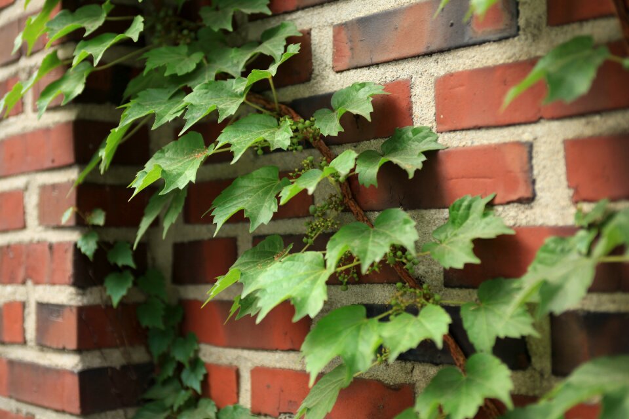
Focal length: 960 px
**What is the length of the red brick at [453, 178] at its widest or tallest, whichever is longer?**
18.5 cm

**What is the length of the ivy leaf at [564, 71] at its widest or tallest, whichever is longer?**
10.4 cm

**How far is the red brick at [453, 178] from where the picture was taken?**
101.3 cm

